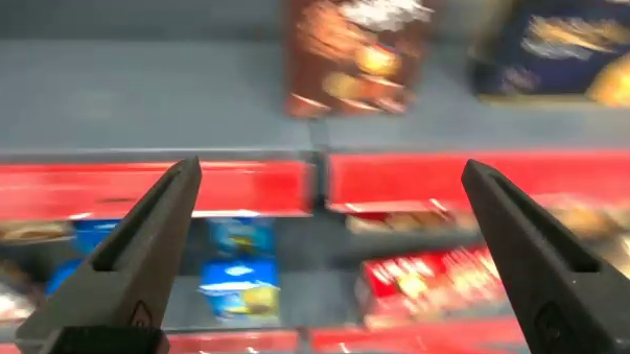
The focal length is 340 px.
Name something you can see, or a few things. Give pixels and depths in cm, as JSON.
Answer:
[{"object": "blurred brown box", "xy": [358, 49], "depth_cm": 22.9}, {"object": "red shelf-edge strip", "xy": [237, 191], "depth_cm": 24.6}]

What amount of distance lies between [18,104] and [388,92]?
0.932 feet

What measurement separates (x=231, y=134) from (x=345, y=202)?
99 mm

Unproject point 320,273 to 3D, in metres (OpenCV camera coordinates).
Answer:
(0.009, 0.182, 0.638)

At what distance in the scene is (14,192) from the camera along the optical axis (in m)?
0.23

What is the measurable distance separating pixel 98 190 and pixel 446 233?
632mm

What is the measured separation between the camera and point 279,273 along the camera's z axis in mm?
631

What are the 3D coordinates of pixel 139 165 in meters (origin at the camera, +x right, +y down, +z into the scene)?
(-0.123, -0.008, 0.233)

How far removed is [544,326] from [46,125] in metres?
0.31

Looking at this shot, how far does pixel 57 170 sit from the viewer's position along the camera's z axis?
0.23 meters

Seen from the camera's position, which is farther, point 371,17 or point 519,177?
point 519,177

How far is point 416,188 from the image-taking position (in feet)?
0.85

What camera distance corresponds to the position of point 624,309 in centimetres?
6.8

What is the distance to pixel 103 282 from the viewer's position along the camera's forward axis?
2.83 inches

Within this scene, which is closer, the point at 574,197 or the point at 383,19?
the point at 383,19

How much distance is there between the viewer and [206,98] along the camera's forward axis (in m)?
0.27

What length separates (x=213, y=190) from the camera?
0.798ft
